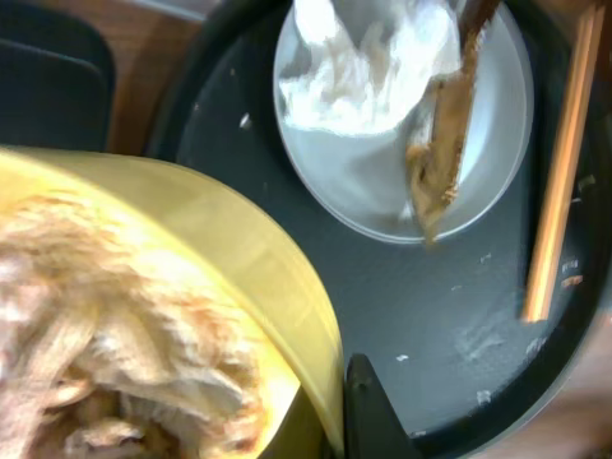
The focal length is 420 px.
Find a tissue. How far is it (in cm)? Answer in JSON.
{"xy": [357, 93], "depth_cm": 24.8}
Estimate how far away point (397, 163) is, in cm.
28.8
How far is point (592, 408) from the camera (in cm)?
37.8
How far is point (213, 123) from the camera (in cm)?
24.6
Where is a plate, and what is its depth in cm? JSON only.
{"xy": [351, 170], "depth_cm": 27.7}
